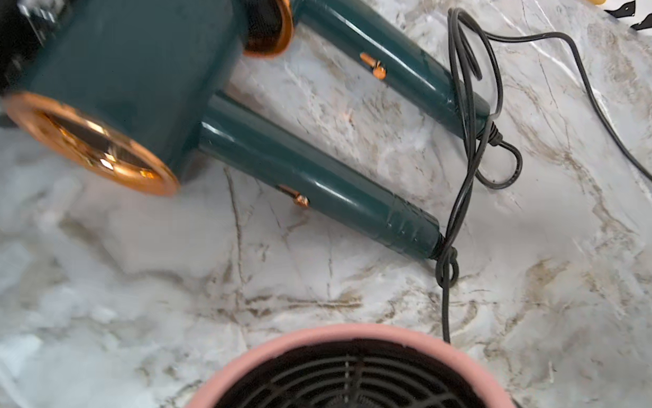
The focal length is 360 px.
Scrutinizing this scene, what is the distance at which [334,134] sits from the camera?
26.7 centimetres

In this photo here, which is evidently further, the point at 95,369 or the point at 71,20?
the point at 95,369

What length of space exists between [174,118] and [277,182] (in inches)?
2.43

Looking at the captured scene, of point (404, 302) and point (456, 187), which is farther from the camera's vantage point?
point (456, 187)

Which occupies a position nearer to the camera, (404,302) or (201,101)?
(201,101)

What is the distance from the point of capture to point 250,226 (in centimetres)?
23.3

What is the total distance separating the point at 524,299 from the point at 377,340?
0.861 feet

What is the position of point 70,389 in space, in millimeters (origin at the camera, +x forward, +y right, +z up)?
(187, -129, -88)

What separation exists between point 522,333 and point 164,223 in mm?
278

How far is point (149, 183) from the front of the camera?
0.655ft

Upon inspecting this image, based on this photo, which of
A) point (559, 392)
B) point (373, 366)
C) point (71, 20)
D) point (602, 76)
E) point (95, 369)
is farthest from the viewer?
point (602, 76)

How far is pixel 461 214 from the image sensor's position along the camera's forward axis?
23.5 centimetres

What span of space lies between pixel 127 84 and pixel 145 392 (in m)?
0.147

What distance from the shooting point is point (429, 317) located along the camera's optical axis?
25.6 cm

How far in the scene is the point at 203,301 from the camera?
215 millimetres

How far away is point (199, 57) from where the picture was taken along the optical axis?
185mm

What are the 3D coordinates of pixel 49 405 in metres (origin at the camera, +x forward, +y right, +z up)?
(0.184, -0.136, -0.093)

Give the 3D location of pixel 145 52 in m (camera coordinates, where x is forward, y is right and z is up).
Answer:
(0.170, -0.080, 0.064)

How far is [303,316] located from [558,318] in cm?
22.7

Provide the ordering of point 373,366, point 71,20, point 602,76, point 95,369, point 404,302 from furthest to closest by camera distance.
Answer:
point 602,76
point 404,302
point 95,369
point 71,20
point 373,366

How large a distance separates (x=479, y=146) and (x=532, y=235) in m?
0.123

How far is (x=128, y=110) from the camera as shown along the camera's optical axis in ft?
0.529

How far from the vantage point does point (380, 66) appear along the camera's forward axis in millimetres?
258
